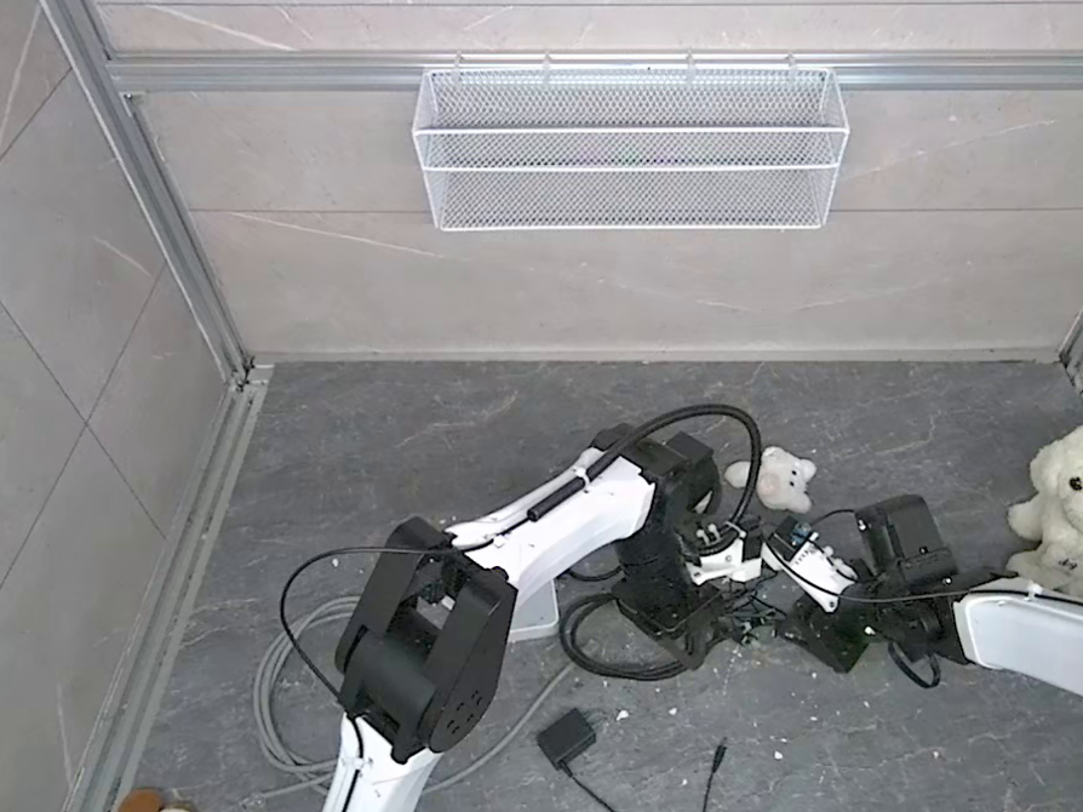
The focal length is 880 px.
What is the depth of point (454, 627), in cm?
54.4
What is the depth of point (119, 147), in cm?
98.0
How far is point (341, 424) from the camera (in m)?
1.163
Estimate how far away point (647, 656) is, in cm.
94.8
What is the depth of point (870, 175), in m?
1.058
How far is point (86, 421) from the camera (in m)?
0.935
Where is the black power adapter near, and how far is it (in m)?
(567, 735), 0.875 m
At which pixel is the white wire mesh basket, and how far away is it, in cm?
(628, 159), 96.3 cm
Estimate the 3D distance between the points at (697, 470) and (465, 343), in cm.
56.6
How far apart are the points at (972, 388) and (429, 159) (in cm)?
77.8
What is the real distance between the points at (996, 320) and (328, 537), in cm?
93.9
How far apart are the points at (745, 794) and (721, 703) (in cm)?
9.3
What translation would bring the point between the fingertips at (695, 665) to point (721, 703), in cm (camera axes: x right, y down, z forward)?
3.0, 4.9, 3.7
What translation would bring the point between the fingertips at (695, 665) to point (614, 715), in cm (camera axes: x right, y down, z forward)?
-8.1, 5.8, 2.7
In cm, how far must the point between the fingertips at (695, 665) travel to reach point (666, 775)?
10.9
